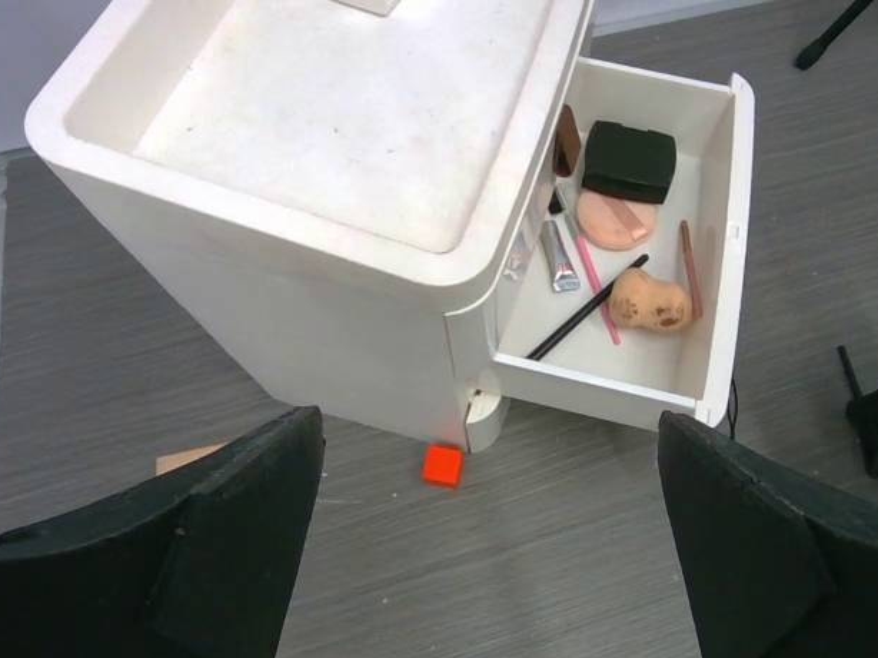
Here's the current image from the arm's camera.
**Question:** Working up from the photo's lower edge, would the small tube at [564, 279] be met sooner than the black compact at [627, 153]? Format: JSON
**Answer:** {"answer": "yes"}

**Question:** If the wrist camera were remounted upside down, on which side of the small tube at [564, 279] would the gripper show up in its photos, left or right? Format: JSON
**Answer:** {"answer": "right"}

**Question:** Would the left arm have the shorter reach to the black compact at [627, 153], if arms stood at the photo's left and right edges? Format: JSON
**Answer:** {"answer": "no"}

**Question:** If I draw an arrow from the small tube at [564, 279] to the gripper, does it point left or right? Format: JSON
**Answer:** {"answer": "left"}

